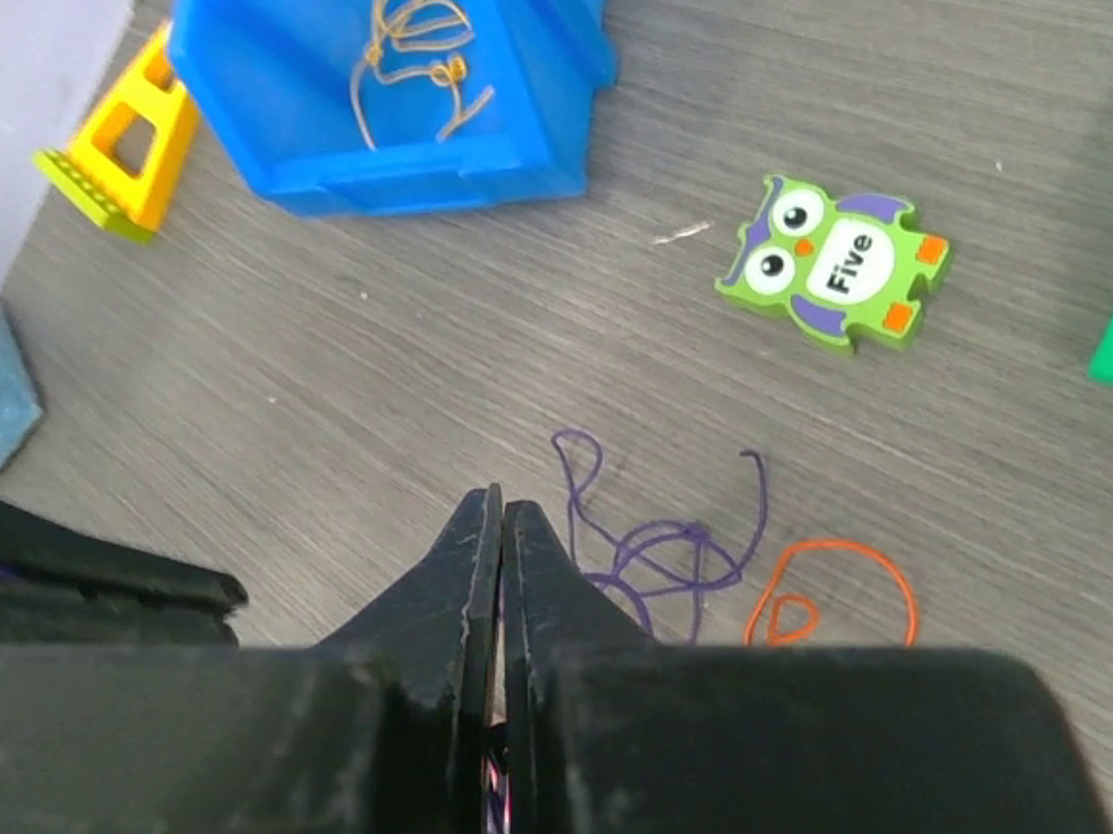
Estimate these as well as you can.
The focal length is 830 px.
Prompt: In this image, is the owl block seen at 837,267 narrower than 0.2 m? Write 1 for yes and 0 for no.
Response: 1

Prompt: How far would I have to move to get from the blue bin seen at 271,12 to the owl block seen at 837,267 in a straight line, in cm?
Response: around 26.7 cm

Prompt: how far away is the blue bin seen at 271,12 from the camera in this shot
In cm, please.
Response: around 36.6 cm

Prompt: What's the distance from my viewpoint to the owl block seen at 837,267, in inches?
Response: around 11.3 in

